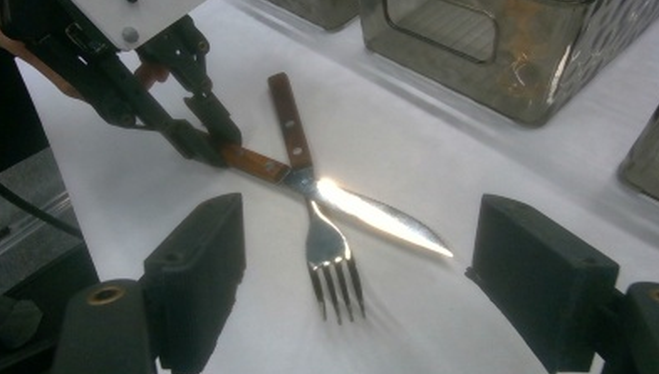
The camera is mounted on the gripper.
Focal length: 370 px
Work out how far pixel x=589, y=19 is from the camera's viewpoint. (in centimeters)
16.5 centimetres
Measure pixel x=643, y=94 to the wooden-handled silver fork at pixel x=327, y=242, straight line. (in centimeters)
20.3 centimetres
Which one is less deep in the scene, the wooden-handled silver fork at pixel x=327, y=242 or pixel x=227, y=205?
pixel x=227, y=205
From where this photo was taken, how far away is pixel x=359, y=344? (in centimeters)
16.4 centimetres
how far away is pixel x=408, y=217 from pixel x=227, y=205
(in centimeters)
12.7 centimetres
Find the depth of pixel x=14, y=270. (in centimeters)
107.2 centimetres
